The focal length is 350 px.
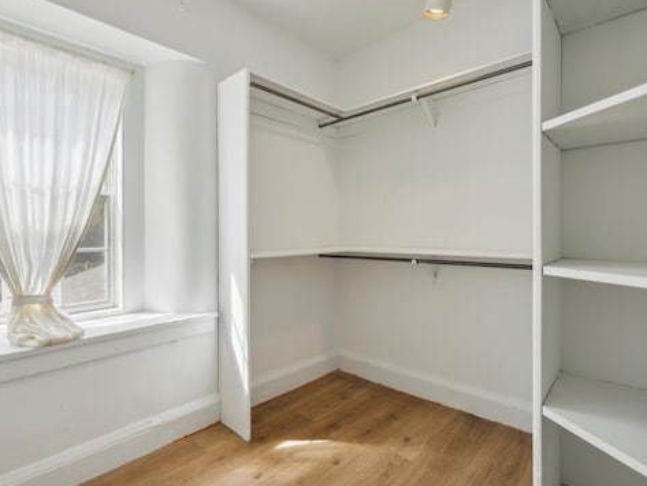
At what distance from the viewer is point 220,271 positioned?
2.16 metres

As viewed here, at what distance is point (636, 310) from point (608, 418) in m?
0.41

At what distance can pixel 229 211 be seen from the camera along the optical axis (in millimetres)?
2072

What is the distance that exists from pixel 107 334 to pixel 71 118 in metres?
1.16

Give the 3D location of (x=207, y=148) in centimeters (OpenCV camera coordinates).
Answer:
(-75, -60, 211)

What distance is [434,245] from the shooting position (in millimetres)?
2590

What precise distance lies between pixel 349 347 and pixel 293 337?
1.86ft

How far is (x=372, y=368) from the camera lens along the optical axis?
2.90 metres

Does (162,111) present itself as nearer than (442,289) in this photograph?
Yes

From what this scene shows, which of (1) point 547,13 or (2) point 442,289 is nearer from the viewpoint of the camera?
(1) point 547,13

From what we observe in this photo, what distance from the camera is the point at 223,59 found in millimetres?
2180

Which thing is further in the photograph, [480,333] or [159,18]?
[480,333]

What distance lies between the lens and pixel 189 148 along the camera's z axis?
204 cm

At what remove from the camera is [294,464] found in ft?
6.06

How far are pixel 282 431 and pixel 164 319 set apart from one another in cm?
100

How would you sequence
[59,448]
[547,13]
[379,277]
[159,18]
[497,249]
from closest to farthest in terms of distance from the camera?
[547,13] → [59,448] → [159,18] → [497,249] → [379,277]

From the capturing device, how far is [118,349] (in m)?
1.71

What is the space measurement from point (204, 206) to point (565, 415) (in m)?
1.91

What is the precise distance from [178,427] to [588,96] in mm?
2487

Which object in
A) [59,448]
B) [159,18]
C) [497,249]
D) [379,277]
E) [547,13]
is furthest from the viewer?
[379,277]

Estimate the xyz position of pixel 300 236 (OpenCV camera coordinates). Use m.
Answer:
(-0.21, -0.06, 2.75)

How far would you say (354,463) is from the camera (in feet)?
6.21

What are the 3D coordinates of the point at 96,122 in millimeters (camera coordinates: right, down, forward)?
(-1278, -676, 1763)
